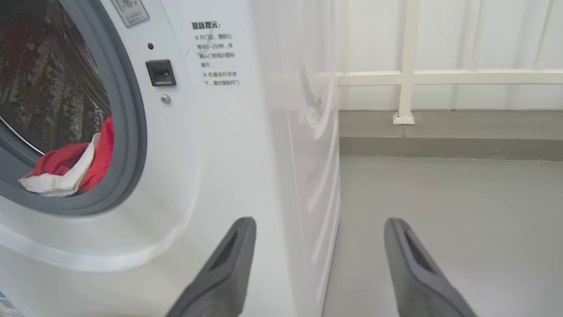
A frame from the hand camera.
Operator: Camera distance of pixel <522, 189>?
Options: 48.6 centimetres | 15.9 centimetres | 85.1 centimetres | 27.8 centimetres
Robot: 85.1 centimetres
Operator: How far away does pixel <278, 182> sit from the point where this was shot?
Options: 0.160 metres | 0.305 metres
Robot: 0.305 metres
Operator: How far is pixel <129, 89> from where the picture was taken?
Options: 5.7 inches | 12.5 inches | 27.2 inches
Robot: 12.5 inches
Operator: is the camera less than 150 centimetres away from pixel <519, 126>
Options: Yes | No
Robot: Yes
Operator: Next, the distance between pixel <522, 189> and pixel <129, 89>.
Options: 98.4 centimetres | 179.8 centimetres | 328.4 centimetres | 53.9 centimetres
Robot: 98.4 centimetres
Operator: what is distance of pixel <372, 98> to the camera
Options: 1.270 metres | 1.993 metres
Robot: 1.270 metres
